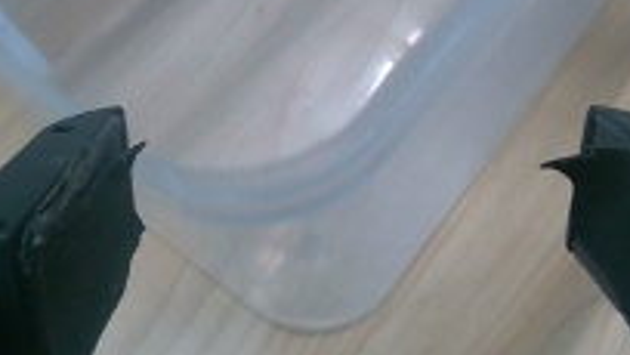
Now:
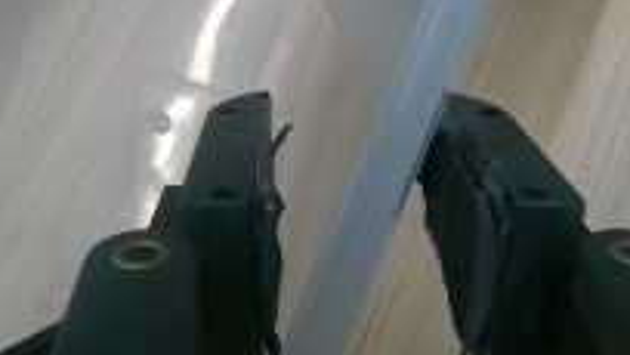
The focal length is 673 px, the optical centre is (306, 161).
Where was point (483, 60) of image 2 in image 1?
[539, 104]
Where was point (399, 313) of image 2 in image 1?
[445, 246]
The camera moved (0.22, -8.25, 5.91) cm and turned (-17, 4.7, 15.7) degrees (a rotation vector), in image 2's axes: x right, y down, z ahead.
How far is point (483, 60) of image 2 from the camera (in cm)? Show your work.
In image 1: (539, 104)
Lens distortion: small
Corrected for the turn = (539, 104) rotated by (17, -4.7, -15.7) degrees = (442, -162)
Parallax in y = -162 - 60 = -222 px
Pixels from centre = -162 - 161 = -323 px
Depth = (focal length * move down - pixels from centre * move ahead) / parallax = (673 * (-8.25) - (-323) * 5.91) / (-222) = (-5552.25 - (-1908.93)) / (-222) = -3643.32 / (-222) = 16.4 cm
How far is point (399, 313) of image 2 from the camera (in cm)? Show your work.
In image 1: (445, 246)
Lens distortion: small
Corrected for the turn = (445, 246) rotated by (17, -4.7, -15.7) degrees = (380, 14)
Parallax in y = 14 - 313 = -299 px
Pixels from centre = 14 - 161 = -147 px
Depth = (focal length * move down - pixels from centre * move ahead) / parallax = (673 * (-8.25) - (-147) * 5.91) / (-299) = (-5552.25 - (-868.77)) / (-299) = -4683.48 / (-299) = 15.7 cm
